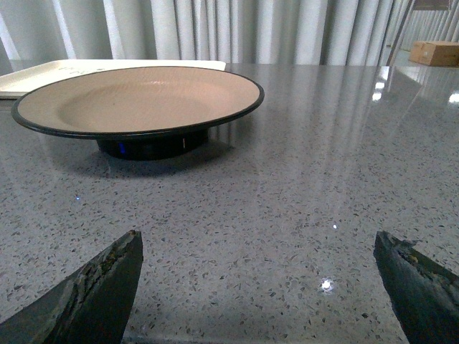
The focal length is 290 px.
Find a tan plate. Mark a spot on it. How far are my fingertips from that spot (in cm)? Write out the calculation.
Where the fingertips would meet: pixel (252, 239), depth ≈ 10.0 cm
Tan plate: pixel (145, 102), depth ≈ 33.9 cm
Ahead = object depth - fingertip depth = 33.9 - 10.0 = 23.9 cm
Right of the fingertips ≈ -10.8 cm
Down from the fingertips ≈ -11.0 cm
Straight-line distance = √(ahead² + right² + down²) = √(23.9² + (-10.8)² + (-11.0)²) = 28.4 cm
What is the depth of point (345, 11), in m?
0.626
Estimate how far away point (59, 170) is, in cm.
24.1
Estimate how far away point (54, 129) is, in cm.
20.2
